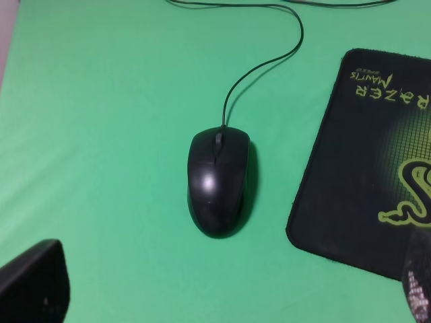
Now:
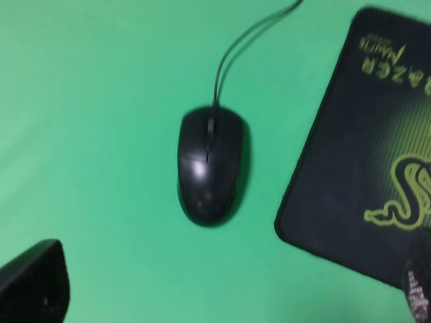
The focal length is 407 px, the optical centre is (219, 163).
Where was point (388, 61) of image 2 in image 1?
[379, 87]
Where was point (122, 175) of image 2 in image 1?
[135, 195]
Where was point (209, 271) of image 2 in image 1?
[219, 282]
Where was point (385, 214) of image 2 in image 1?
[400, 214]
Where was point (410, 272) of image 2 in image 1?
on the gripper
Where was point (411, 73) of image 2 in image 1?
[401, 94]
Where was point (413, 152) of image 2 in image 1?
[417, 157]
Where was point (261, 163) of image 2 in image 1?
[269, 176]
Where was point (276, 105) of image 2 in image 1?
[280, 128]
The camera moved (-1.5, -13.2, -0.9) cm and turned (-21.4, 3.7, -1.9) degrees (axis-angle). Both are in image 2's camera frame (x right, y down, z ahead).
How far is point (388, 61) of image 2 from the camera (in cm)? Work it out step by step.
In image 1: (379, 87)
Lens distortion: small
Without the rotation = (379, 87) rotated by (21.4, -3.7, 1.9) degrees = (376, -80)
Disparity in y = -80 − 61 = -141 px
Pixels from centre = -80 − 163 = -243 px
Depth = (focal length × move down − pixels from centre × move ahead) / disparity = (407 × (-13.2) − (-243) × (-0.9)) / (-141) = (-5372.4 − 218.7) / (-141) = -5591.1 / (-141) = 39.7 cm
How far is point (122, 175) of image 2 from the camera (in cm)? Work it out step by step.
In image 1: (135, 195)
Lens distortion: small
Without the rotation = (135, 195) rotated by (21.4, -3.7, 1.9) degrees = (104, 35)
Disparity in y = 35 − 175 = -140 px
Pixels from centre = 35 − 163 = -128 px
Depth = (focal length × move down − pixels from centre × move ahead) / disparity = (407 × (-13.2) − (-128) × (-0.9)) / (-140) = (-5372.4 − 115.2) / (-140) = -5487.6 / (-140) = 39.2 cm
